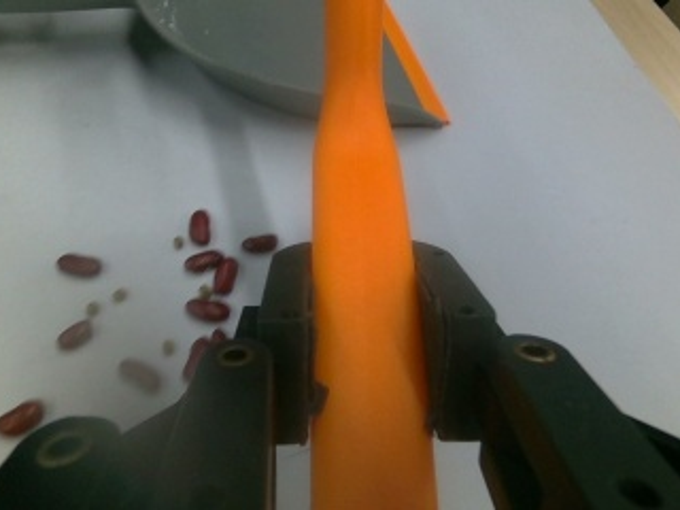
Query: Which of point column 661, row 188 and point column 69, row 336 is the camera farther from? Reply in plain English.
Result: Point column 661, row 188.
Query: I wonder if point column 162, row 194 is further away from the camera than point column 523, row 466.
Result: yep
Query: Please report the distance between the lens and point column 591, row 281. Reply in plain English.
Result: Point column 591, row 281 sits about 21.5 centimetres away.
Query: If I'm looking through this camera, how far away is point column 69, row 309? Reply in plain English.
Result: Around 16.6 centimetres.
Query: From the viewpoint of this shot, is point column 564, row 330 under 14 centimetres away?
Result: nope
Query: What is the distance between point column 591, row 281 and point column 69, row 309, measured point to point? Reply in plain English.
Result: I'd say 22.1 centimetres.
